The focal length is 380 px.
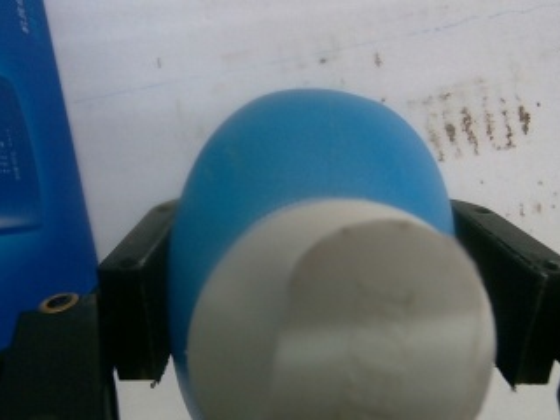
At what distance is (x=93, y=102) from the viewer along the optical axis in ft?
0.717

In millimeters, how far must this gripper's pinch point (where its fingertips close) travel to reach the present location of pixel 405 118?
141

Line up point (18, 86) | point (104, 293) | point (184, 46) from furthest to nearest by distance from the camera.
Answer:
point (184, 46)
point (18, 86)
point (104, 293)

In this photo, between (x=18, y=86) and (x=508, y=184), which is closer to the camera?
(x=18, y=86)

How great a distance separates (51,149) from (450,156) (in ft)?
0.726

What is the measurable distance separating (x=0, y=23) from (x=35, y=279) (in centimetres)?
11.6

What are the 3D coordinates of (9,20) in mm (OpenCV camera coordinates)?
(-127, -89, 177)

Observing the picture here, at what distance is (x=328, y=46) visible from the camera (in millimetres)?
219

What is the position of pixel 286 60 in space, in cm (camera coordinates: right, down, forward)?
(0.3, -8.6, 21.9)

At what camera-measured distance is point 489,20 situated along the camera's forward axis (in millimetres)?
219

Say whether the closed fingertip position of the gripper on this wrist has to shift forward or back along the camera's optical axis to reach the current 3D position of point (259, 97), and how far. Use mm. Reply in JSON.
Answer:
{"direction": "forward", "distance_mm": 107}

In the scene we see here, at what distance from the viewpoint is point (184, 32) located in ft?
0.709

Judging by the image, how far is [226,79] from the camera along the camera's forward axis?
21.9 centimetres

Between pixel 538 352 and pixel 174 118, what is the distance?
20.1cm

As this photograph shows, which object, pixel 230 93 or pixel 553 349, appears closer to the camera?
pixel 553 349

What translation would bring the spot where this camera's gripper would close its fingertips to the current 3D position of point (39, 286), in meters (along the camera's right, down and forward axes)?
(-0.117, 0.026, 0.055)

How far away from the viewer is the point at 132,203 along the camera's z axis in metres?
0.225

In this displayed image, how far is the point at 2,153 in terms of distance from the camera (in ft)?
0.513

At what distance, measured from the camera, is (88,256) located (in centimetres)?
21.6

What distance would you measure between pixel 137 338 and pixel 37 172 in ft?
0.465

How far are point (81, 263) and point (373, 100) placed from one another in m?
0.187

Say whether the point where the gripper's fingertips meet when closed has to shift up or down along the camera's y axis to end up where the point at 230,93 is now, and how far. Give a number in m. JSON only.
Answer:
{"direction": "up", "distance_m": 0.075}

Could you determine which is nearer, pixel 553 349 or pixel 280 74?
pixel 553 349

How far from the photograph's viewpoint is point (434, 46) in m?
0.220

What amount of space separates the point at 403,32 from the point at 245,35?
91 millimetres

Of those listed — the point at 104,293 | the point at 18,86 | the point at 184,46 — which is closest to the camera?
the point at 104,293

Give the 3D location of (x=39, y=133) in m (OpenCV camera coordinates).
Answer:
(-0.118, -0.037, 0.184)
